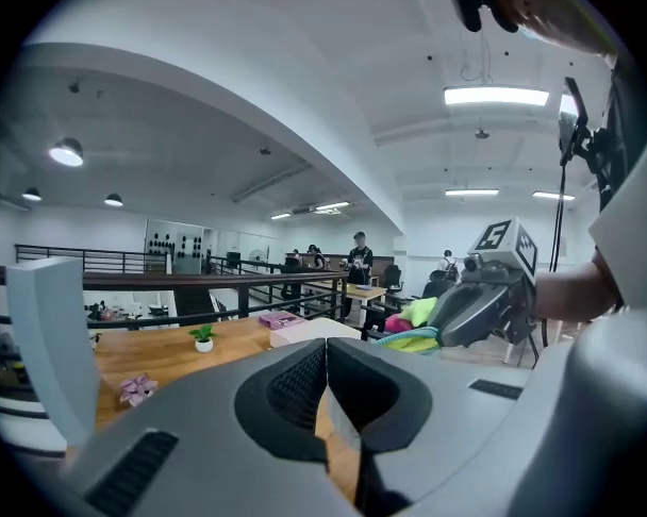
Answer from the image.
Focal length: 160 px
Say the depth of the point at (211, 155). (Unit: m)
About 2.944 meters
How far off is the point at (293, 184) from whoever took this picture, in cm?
About 452.6 centimeters
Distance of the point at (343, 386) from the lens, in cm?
About 8.3 centimeters
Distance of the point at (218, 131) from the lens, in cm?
About 223.9 centimeters
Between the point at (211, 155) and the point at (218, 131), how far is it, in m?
About 0.966 meters
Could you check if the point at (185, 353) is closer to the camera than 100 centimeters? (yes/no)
Yes
